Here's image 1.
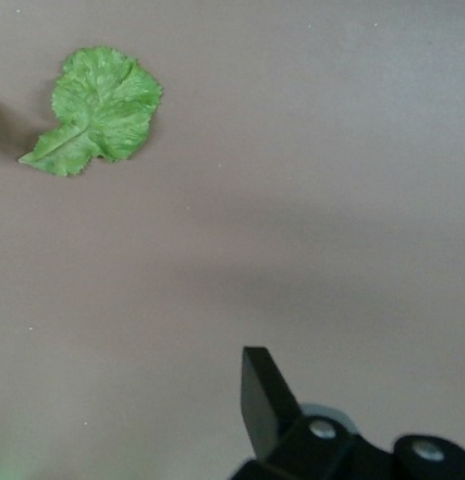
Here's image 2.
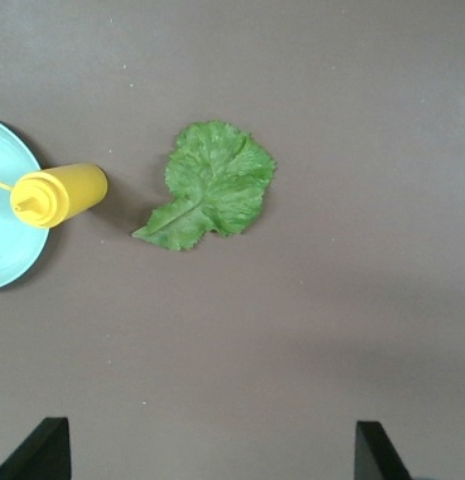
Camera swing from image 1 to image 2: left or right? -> Left
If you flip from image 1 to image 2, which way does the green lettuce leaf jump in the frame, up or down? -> Down
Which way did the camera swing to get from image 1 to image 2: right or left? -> Left
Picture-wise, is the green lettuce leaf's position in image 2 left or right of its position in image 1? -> Right
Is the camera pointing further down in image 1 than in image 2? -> Yes
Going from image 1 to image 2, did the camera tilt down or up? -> Up
